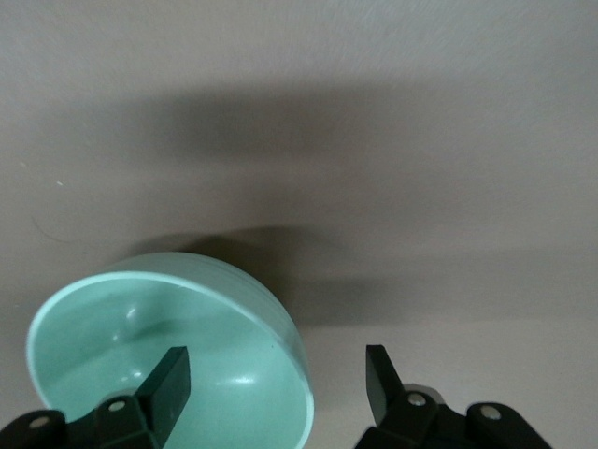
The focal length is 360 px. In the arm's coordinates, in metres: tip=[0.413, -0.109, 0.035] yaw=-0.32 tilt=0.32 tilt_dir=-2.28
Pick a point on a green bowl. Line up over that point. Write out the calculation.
Green bowl: at (103, 332)
Where the gripper would land: (291, 301)
Error right in the image: about -0.102 m
Error up in the image: about -0.013 m
Image right, in the arm's axes = (cos(yaw), sin(yaw)) = (cos(-0.32), sin(-0.32)) = (0.949, -0.315)
Image up, in the arm's axes = (-sin(yaw), cos(yaw)) = (0.315, 0.949)
Move = error right * image right + error up * image up = -0.102 * (0.949, -0.315) + (-0.013) * (0.315, 0.949) = (-0.101, 0.020) m
Goal = tip + move = (0.413, -0.109) + (-0.101, 0.020) = (0.312, -0.089) m
Distance to move = sqrt((-0.101)^2 + 0.020^2) = 0.103 m
Lined up before moving (within 0.02 m)? 0.103 >= 0.02, so no
